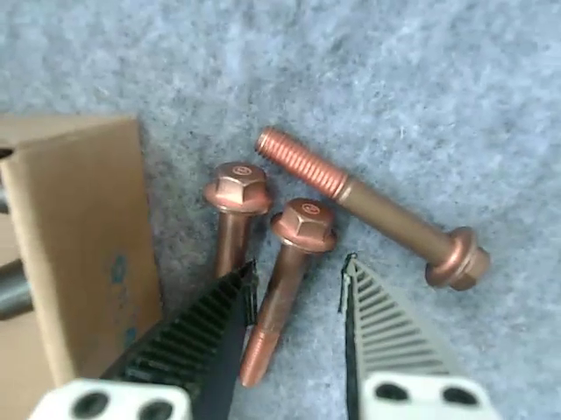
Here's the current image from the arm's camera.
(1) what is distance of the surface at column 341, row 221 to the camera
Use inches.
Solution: 5.0 in
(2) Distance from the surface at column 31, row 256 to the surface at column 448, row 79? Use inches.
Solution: 4.3 in
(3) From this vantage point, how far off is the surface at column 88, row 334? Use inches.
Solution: 3.7 in
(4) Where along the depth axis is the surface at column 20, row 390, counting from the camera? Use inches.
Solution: 6.4 in
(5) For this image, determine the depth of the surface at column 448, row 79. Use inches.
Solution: 4.3 in
